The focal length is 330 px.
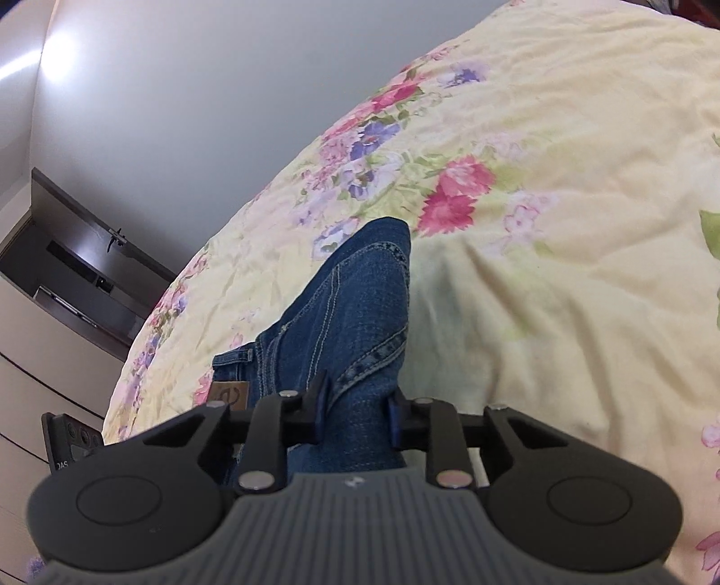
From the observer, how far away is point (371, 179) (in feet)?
1.372

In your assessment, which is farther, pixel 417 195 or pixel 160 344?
pixel 160 344

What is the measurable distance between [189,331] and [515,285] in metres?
0.639

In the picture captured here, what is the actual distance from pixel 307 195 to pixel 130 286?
8.674 ft

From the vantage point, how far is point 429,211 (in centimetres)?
30.7

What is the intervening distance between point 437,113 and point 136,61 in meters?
2.031

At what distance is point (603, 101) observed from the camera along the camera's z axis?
20.4 centimetres

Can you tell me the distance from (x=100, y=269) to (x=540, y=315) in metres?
3.190

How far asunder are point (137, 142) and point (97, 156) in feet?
1.457

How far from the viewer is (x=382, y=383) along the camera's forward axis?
4.77 inches

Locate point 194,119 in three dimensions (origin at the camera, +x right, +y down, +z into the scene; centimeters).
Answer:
(-95.7, -108.9, 162.6)

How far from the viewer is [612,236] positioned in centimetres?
16.8

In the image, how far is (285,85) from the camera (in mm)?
1488

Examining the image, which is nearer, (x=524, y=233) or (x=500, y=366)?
(x=500, y=366)

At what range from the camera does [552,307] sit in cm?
17.6

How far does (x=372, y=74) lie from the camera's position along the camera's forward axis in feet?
4.686

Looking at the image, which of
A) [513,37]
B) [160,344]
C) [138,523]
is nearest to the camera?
[138,523]

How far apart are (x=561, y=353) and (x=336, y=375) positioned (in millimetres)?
124

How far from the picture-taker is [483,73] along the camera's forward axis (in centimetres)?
38.7

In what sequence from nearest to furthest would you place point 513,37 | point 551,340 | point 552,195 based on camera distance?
1. point 551,340
2. point 552,195
3. point 513,37

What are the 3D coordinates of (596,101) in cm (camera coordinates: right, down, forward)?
(22.4, -18.8, 21.0)

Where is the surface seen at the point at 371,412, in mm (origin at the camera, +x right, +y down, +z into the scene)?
(6, 38, 114)

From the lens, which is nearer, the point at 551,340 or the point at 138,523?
the point at 138,523
